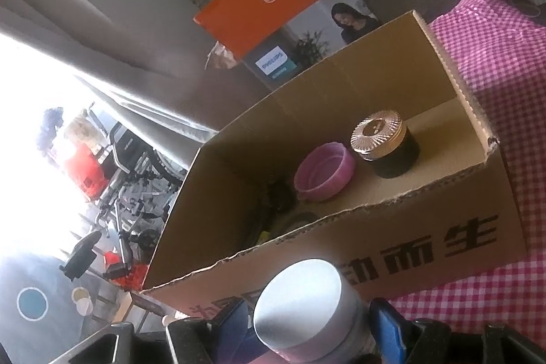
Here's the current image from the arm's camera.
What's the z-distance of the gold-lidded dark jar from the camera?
approximately 26.9 centimetres
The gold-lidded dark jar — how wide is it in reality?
approximately 6.2 centimetres
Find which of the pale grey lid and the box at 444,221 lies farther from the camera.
the box
